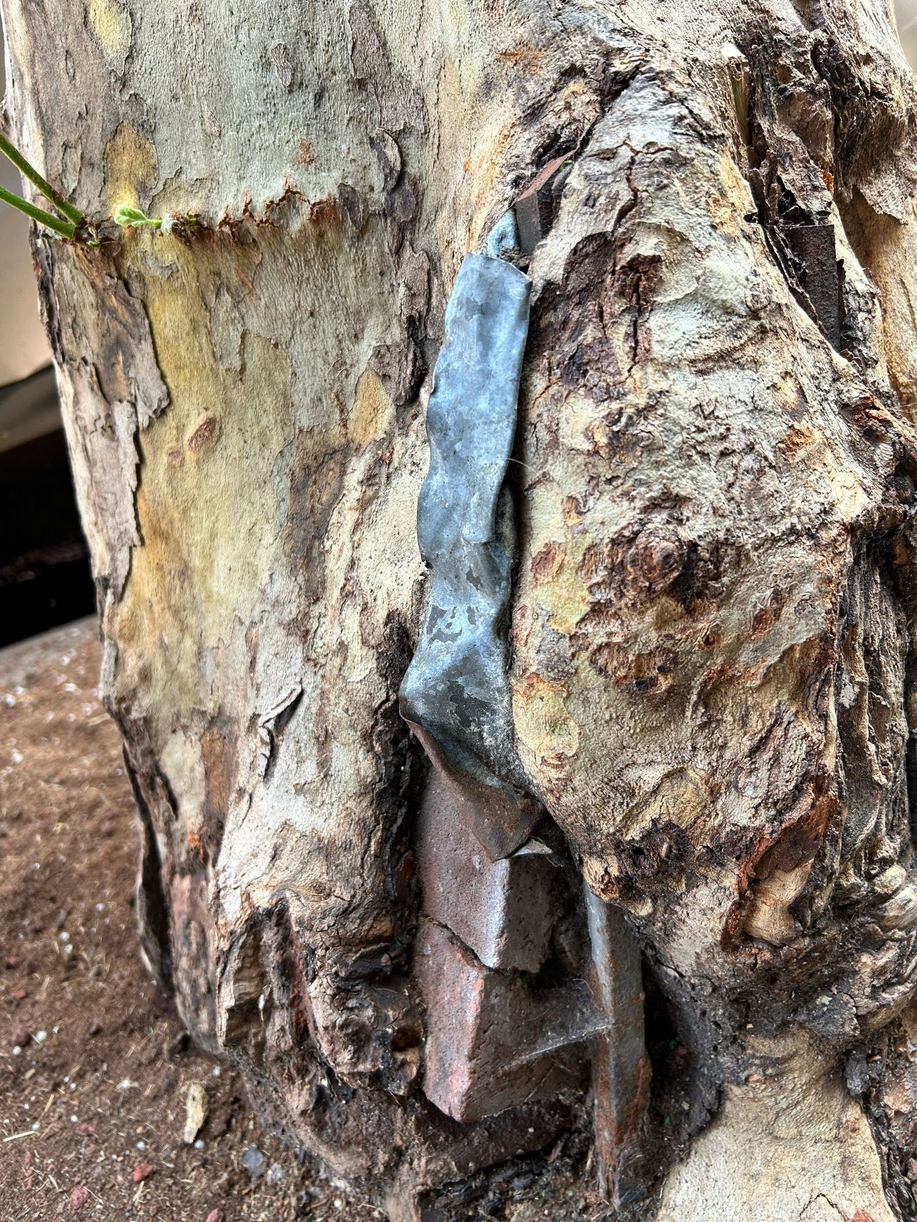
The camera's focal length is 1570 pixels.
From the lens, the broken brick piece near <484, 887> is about 86.9 cm away.
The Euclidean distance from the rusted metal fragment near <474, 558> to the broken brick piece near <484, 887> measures 20.8 cm.
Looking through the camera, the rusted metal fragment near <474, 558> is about 76.1 cm away.
